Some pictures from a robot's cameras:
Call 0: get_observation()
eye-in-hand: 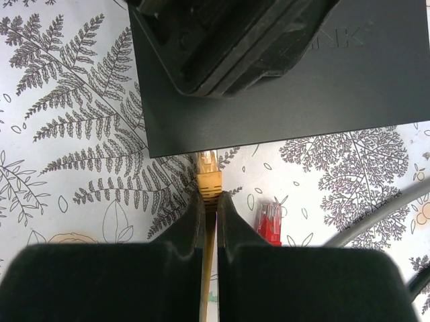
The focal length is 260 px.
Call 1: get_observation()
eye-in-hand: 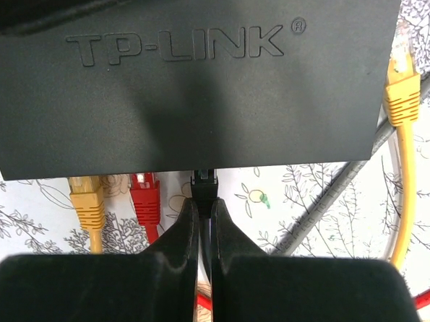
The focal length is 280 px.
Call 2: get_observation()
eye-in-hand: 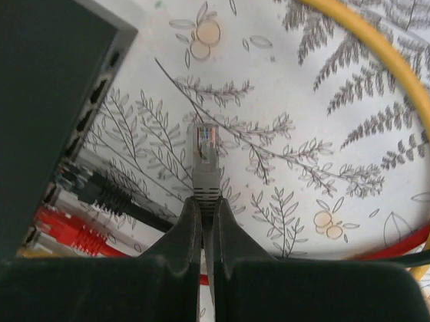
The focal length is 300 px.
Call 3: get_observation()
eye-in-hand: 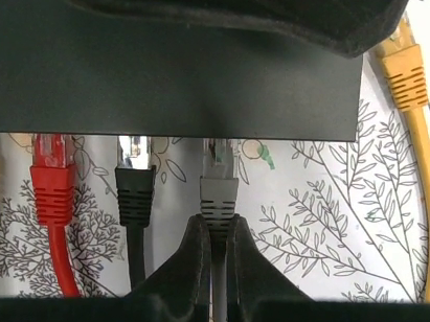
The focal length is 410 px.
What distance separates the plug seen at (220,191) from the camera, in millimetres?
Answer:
135 millimetres.
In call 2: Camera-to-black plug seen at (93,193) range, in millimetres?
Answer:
140 millimetres.
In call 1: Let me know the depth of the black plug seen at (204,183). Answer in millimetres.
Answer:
132 millimetres.
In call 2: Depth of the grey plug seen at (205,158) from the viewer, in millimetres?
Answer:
136 millimetres.
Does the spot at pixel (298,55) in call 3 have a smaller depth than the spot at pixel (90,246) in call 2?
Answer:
Yes.
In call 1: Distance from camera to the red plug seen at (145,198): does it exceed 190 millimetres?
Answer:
No.
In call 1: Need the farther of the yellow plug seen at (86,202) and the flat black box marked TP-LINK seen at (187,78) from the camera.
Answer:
The yellow plug.
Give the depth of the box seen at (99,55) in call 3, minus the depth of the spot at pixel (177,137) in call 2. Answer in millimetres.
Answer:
-20 millimetres.
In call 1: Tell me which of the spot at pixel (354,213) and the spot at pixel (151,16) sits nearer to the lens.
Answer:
The spot at pixel (151,16).
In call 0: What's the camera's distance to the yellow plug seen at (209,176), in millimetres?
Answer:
139 millimetres.
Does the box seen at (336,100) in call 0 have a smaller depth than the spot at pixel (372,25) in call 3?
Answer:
No.
